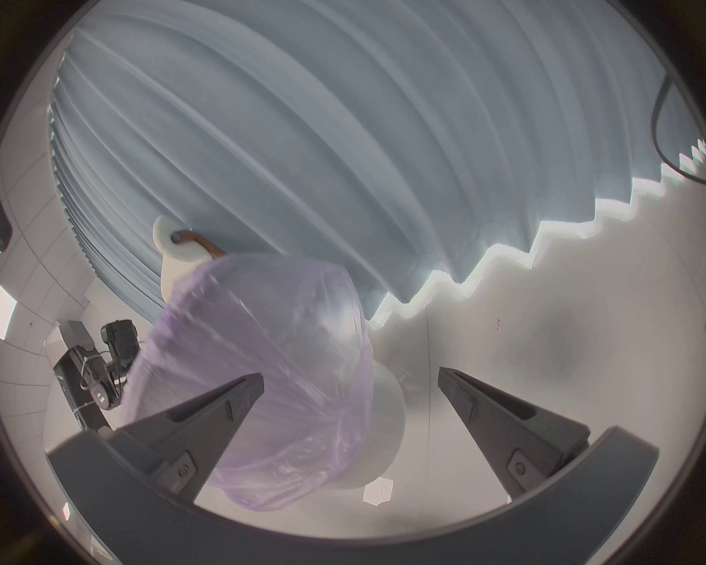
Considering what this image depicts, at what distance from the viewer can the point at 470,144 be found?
1.063 ft

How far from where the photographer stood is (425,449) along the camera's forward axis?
36.5 centimetres

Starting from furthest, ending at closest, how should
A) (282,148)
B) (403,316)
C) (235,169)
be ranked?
(403,316), (235,169), (282,148)

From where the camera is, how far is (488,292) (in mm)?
520

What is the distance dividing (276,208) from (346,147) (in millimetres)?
295

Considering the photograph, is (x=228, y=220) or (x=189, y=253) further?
(x=228, y=220)

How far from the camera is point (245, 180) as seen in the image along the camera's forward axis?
1.622 feet

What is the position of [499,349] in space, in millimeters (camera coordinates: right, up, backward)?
(377, -172, -399)

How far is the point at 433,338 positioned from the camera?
0.573 metres

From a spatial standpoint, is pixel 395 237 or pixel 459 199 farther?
pixel 395 237

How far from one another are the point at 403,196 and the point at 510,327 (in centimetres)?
43.8

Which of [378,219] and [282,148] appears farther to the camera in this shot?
[378,219]

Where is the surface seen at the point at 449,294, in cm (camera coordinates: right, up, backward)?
(34.5, -4.2, -63.2)

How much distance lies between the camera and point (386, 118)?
1.016 ft

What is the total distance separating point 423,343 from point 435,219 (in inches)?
15.29

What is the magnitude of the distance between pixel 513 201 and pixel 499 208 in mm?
58

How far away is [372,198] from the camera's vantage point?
0.516 meters

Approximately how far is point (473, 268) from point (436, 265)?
12.7 cm

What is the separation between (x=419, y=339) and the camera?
612 millimetres

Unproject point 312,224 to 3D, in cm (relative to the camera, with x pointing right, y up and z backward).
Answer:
(-13.7, 19.5, -62.3)

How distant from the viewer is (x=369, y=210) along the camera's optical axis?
52.6cm

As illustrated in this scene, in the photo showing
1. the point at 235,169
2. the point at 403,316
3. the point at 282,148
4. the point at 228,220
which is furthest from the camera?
the point at 403,316

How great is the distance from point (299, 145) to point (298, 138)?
0.017m
